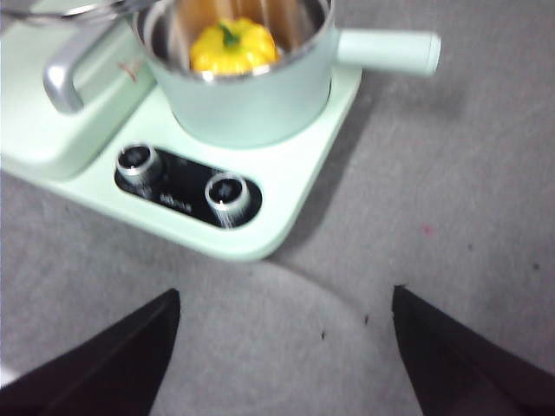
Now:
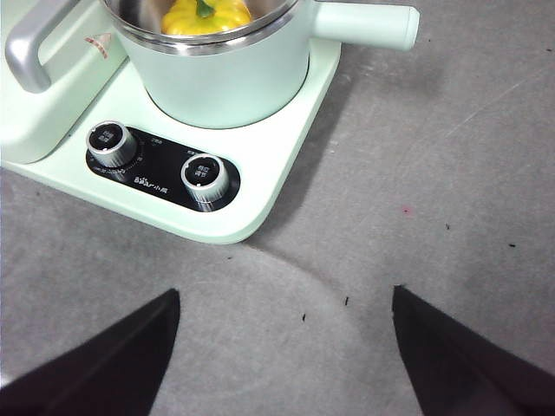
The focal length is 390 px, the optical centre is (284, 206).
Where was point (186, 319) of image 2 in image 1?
[206, 333]
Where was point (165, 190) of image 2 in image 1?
[189, 208]
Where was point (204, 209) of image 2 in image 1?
[226, 226]
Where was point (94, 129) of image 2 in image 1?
[123, 149]
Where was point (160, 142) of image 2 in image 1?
[186, 163]
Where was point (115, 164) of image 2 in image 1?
[142, 182]
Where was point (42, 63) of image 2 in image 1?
[76, 87]
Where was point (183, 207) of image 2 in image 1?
[206, 225]
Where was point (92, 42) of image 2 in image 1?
[123, 68]
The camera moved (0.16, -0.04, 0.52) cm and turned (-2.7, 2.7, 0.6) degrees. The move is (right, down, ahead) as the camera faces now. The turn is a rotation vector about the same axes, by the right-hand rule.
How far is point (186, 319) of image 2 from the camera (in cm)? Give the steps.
Same point in image 1: (206, 333)
Lens distortion: small
Without the rotation = (206, 333) rotated by (2.7, -2.7, -0.6) degrees = (189, 315)
Disparity in y = 315 − 319 = -4 px, too small to triangulate
Depth by eye ≈ 31.9 cm
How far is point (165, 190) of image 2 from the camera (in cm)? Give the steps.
Same point in image 1: (189, 208)
Lens distortion: small
Without the rotation = (189, 208) rotated by (2.7, -2.7, -0.6) degrees = (169, 191)
Disparity in x = 169 − 165 = 4 px, too small to triangulate
Depth by eye ≈ 30.8 cm
